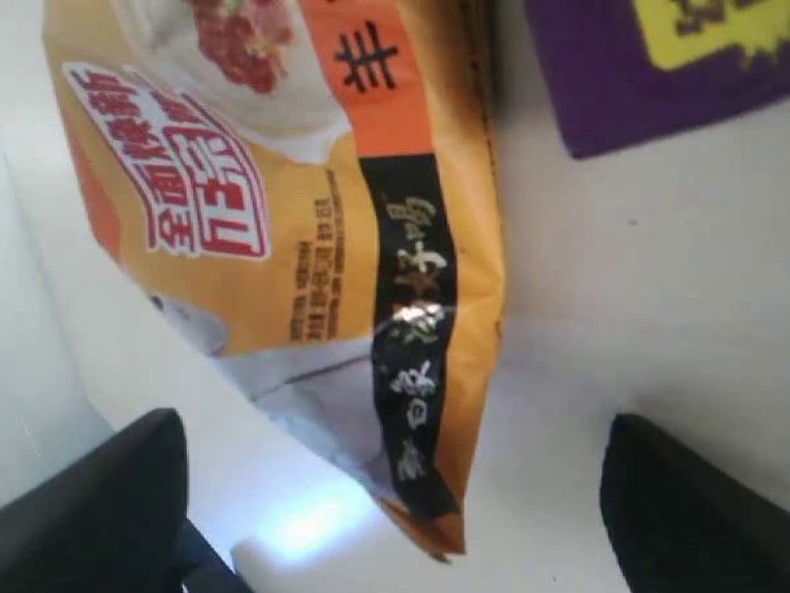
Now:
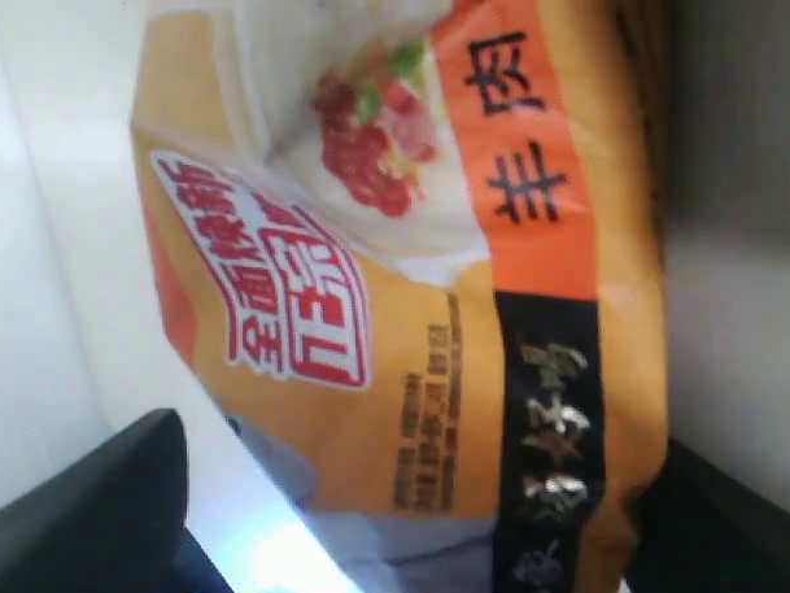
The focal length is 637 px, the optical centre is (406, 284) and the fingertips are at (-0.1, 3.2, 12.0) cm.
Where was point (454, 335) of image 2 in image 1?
[336, 206]
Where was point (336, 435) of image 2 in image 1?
[239, 298]
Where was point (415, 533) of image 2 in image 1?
[308, 357]
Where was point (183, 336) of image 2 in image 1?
[109, 236]
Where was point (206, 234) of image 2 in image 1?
[118, 137]
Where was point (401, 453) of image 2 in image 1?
[296, 301]
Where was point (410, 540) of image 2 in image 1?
[304, 362]
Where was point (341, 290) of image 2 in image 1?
[240, 178]
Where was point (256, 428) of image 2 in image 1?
[175, 301]
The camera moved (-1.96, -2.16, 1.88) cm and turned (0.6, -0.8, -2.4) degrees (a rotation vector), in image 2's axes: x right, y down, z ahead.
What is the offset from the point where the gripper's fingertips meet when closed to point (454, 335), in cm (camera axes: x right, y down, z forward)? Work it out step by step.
Match in image 1: (336, 206)
Lens distortion: small
Without the rotation = (336, 206) rotated by (-0.6, 0.8, 2.4) degrees = (348, 210)
Shift in y = 210 − 335 = -125 px
Pixels from centre = 210 − 284 = -74 px
Depth = (focal length × move down − pixels from centre × move ahead) / shift = (637 × (-2.16) − (-74) × 1.88) / (-125) = (-1375.92 − (-139.12)) / (-125) = -1236.8 / (-125) = 9.9 cm
Right of the camera = (x − centre x) × depth / focal length = (454 − 406) × 9.9 / 637 = 0.7 cm
Down from the camera = (y − centre y) × depth / focal length = (335 − 284) × 9.9 / 637 = 0.8 cm
From the fingertips = (right, down, depth) − fingertips = (0.7, 0.8, 9.9) − (-0.1, 3.2, 12.0) = (0.8, -2.4, -2.1) cm
Is that point where the fingertips would close? no
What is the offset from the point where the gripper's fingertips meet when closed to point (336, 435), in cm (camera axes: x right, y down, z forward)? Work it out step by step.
Match in image 1: (239, 298)
Lens distortion: small
Without the rotation = (239, 298) rotated by (-0.6, 0.8, 2.4) degrees = (248, 298)
Shift in y = 298 − 435 = -137 px
Pixels from centre = 298 − 284 = 14 px
Depth = (focal length × move down − pixels from centre × move ahead) / shift = (637 × (-2.16) − 14 × 1.88) / (-137) = (-1375.92 − 26.32) / (-137) = -1402.24 / (-137) = 10.2 cm
Right of the camera = (x − centre x) × depth / focal length = (336 − 406) × 10.2 / 637 = -1.1 cm
Down from the camera = (y − centre y) × depth / focal length = (435 − 284) × 10.2 / 637 = 2.4 cm
From the fingertips = (right, down, depth) − fingertips = (-1.1, 2.4, 10.2) − (-0.1, 3.2, 12.0) = (-1.0, -0.8, -1.8) cm
Is that point where the fingertips would close? maybe
